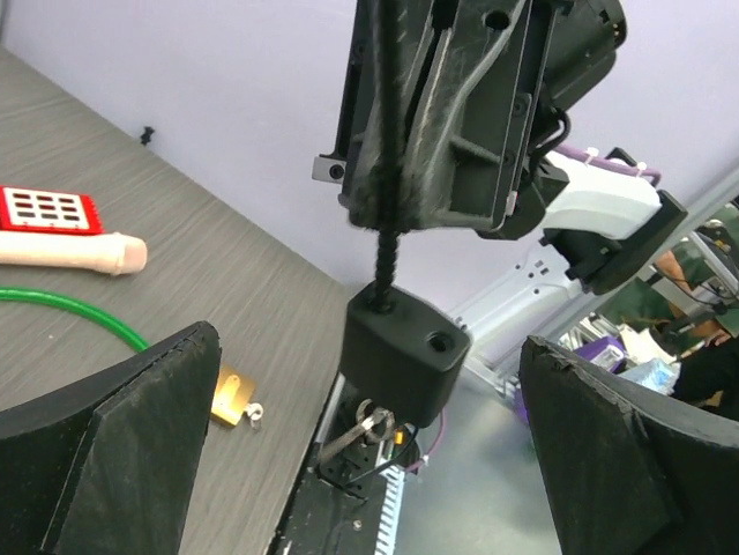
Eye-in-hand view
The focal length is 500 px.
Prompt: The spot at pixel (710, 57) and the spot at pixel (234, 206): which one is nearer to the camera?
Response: The spot at pixel (710, 57).

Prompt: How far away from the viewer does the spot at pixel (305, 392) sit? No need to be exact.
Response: 645 millimetres.

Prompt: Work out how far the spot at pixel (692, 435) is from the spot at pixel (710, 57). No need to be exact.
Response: 755 millimetres.

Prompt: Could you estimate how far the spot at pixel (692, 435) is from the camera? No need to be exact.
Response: 71 millimetres.

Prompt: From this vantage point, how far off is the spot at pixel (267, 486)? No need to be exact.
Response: 527 millimetres.

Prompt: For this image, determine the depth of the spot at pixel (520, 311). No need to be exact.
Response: 518 millimetres.

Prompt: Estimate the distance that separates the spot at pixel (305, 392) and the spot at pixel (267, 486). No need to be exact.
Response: 140 millimetres.

